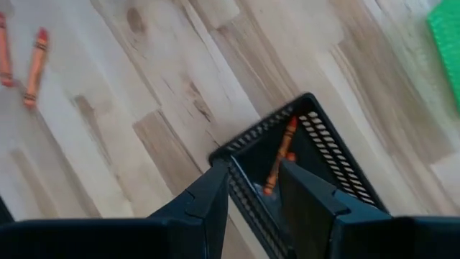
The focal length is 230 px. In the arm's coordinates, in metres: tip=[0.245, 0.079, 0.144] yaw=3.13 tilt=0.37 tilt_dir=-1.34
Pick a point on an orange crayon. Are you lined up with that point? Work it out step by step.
Orange crayon: pixel (270, 183)
Spot straight below the gripper: (257, 146)
Offset right in the image ≈ 0.015 m
Offset up in the image ≈ -0.043 m
Image right, in the arm's axes = (cos(yaw), sin(yaw)) = (cos(3.13), sin(3.13)) = (-1.000, 0.012)
Image up, in the arm's axes = (-sin(yaw), cos(yaw)) = (-0.012, -1.000)
Move = offset right * image right + offset up * image up = 0.015 * (-1.000, 0.012) + (-0.043) * (-0.012, -1.000) = (-0.014, 0.043) m
Target = tip + move = (0.245, 0.079) + (-0.014, 0.043) = (0.231, 0.122) m
Distance to move = sqrt((-0.014)^2 + 0.043^2) = 0.045 m
Lined up (within 0.02 m)? 0.045 >= 0.02, so no
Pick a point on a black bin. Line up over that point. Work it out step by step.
Black bin: pixel (248, 153)
Spot straight below the gripper: (257, 146)
Offset right in the image ≈ -0.010 m
Offset up in the image ≈ -0.009 m
Image right, in the arm's axes = (cos(yaw), sin(yaw)) = (cos(3.13), sin(3.13)) = (-1.000, 0.012)
Image up, in the arm's axes = (-sin(yaw), cos(yaw)) = (-0.012, -1.000)
Move = offset right * image right + offset up * image up = -0.010 * (-1.000, 0.012) + (-0.009) * (-0.012, -1.000) = (0.010, 0.009) m
Target = tip + move = (0.245, 0.079) + (0.010, 0.009) = (0.255, 0.088) m
Distance to move = sqrt(0.010^2 + 0.009^2) = 0.013 m
Lined up before the move (within 0.02 m)? 0.013 < 0.02, so yes
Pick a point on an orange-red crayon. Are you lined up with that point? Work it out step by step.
Orange-red crayon: pixel (39, 54)
Spot straight below the gripper: (257, 146)
Offset right in the image ≈ -0.257 m
Offset up in the image ≈ 0.107 m
Image right, in the arm's axes = (cos(yaw), sin(yaw)) = (cos(3.13), sin(3.13)) = (-1.000, 0.012)
Image up, in the arm's axes = (-sin(yaw), cos(yaw)) = (-0.012, -1.000)
Move = offset right * image right + offset up * image up = -0.257 * (-1.000, 0.012) + 0.107 * (-0.012, -1.000) = (0.256, -0.110) m
Target = tip + move = (0.245, 0.079) + (0.256, -0.110) = (0.501, -0.031) m
Distance to move = sqrt(0.256^2 + (-0.110)^2) = 0.279 m
Lined up (within 0.02 m)? 0.279 >= 0.02, so no
